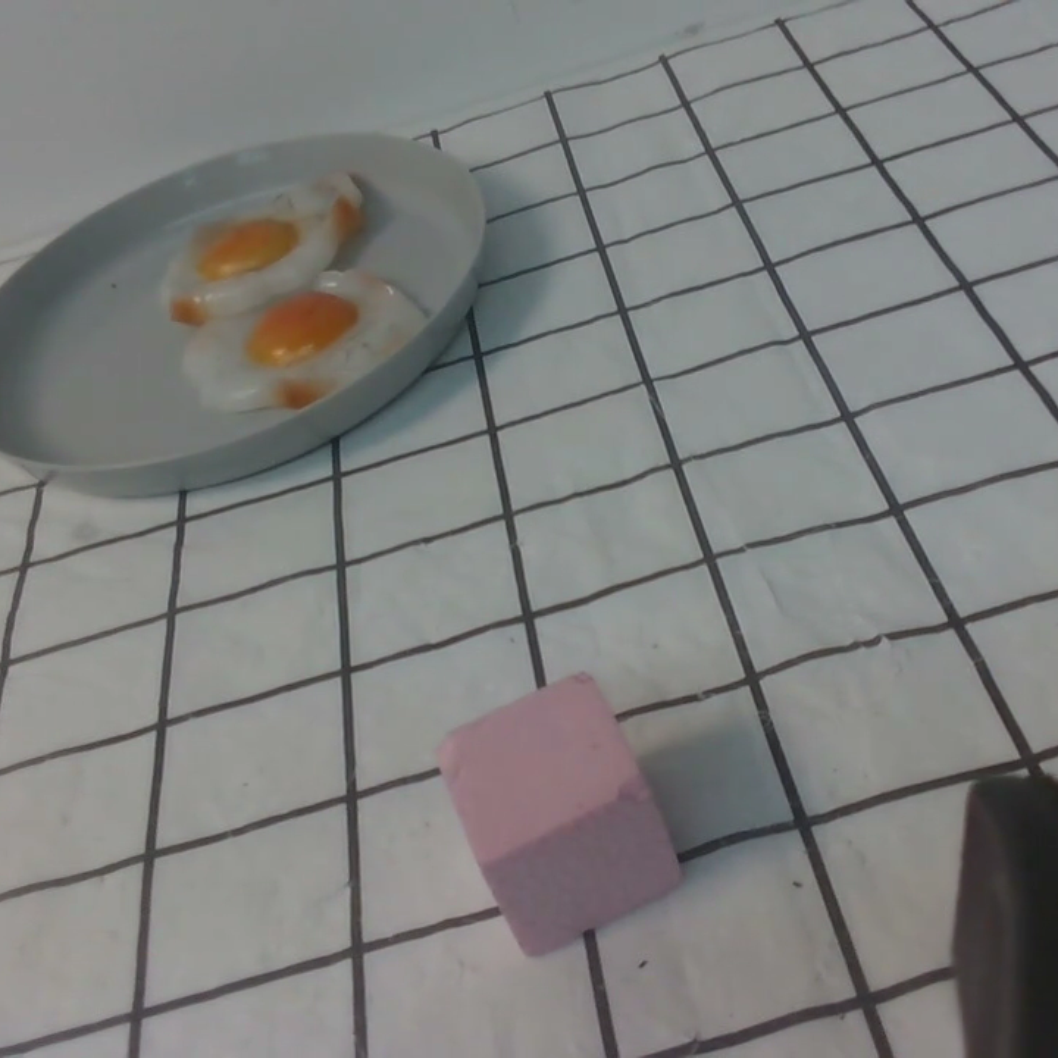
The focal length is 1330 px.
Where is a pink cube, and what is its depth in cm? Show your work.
Position in the image: (566, 832)
Opposite edges: (506, 705), (608, 920)
Apparent size = sqrt((608 - 506)^2 + (920 - 705)^2) = 238 px
Real size: about 4.7 cm
Depth = focal length * real size / apparent size = 1330 * 4.7 / 238 = 26.3 cm
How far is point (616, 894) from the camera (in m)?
0.26
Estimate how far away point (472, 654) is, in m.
0.33
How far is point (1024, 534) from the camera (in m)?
0.31
